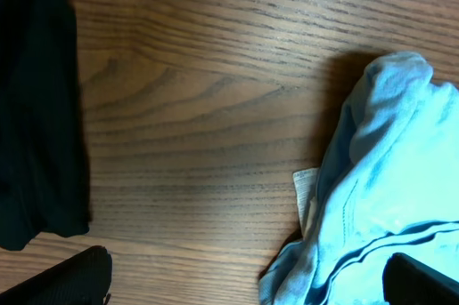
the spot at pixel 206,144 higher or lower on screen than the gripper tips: Higher.
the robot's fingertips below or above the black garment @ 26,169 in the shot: Below.
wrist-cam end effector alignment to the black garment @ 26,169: 12 cm to the left; 0 cm up.
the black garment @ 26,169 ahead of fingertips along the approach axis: 6 cm.
